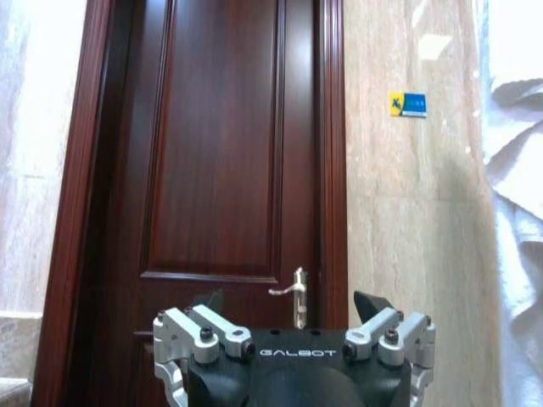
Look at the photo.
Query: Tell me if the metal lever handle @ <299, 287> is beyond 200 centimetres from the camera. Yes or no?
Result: no
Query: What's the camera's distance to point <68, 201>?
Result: approximately 75.9 centimetres
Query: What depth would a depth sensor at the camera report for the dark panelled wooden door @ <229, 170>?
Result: approximately 92.3 centimetres
